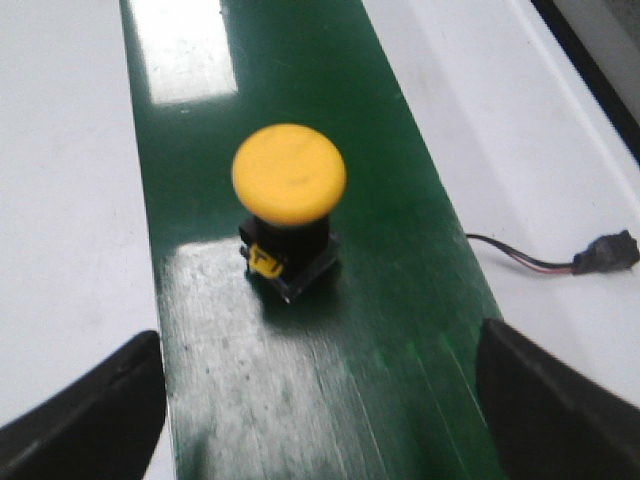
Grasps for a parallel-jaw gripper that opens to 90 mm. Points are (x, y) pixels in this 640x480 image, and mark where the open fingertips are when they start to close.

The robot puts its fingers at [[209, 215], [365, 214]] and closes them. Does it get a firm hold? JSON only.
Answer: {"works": true}

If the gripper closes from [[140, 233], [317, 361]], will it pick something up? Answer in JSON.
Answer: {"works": false, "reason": "misses"}

